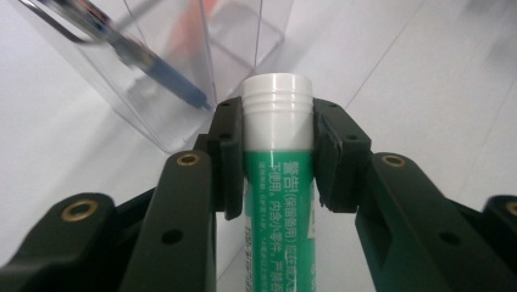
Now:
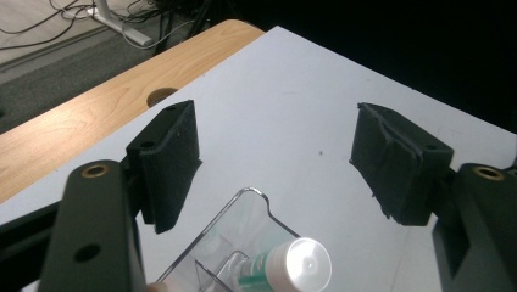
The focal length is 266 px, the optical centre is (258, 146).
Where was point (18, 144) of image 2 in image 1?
out of view
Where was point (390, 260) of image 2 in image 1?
[394, 23]
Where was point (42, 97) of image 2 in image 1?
out of view
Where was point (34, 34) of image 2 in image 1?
out of view
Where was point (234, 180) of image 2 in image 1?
out of view
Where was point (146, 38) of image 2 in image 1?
out of view
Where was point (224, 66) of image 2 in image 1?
out of view
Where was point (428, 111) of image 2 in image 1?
out of view
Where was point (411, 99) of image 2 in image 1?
out of view
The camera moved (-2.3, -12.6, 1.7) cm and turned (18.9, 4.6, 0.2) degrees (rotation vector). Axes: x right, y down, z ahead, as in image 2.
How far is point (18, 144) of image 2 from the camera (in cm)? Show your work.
Match in image 1: out of view, so can't triangulate
Depth ≈ 27.6 cm
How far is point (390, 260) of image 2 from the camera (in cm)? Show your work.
Match in image 1: (394, 23)
Lens distortion: small
Without the rotation = (394, 23) rotated by (-18.9, -4.6, -0.2) degrees = (357, 120)
Shift in y = 120 − 260 = -140 px
Pixels from centre = 120 − 146 = -26 px
Depth = (focal length × move down − pixels from centre × move ahead) ÷ shift = (266 × (-12.6) − (-26) × 1.7) ÷ (-140) = (-3351.6 − (-44.2)) ÷ (-140) = -3307.4 ÷ (-140) = 23.6 cm
